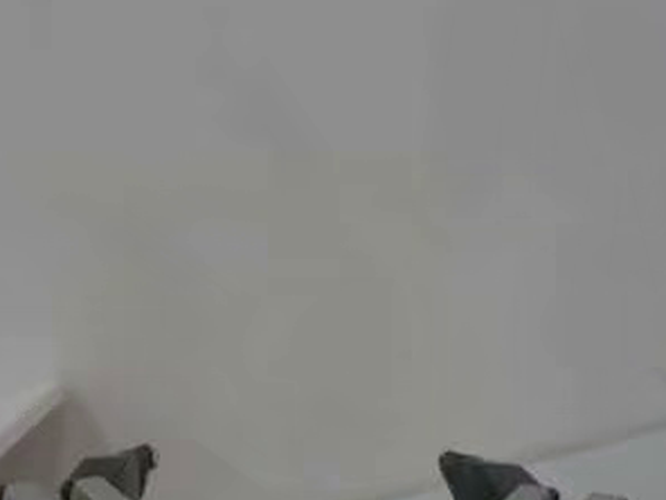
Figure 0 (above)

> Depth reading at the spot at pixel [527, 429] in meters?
0.702
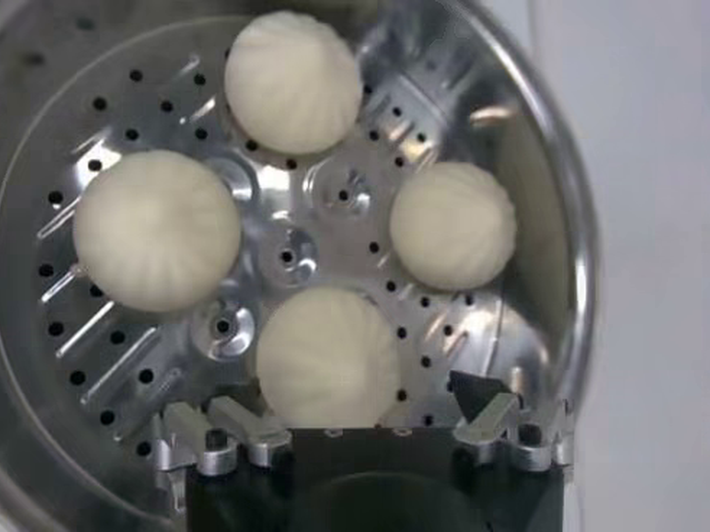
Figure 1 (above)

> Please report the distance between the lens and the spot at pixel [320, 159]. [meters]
0.287
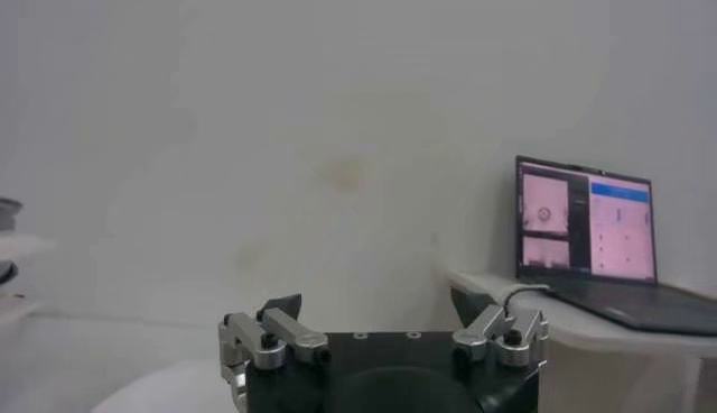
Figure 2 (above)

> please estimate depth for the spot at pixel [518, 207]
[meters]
0.751
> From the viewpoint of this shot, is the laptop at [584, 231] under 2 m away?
yes
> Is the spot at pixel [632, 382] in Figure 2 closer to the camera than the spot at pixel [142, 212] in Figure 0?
no
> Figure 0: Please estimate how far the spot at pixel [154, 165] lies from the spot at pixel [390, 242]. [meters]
0.230
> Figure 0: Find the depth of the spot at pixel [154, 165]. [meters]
0.683
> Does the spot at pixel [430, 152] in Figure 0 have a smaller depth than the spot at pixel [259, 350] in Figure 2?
no
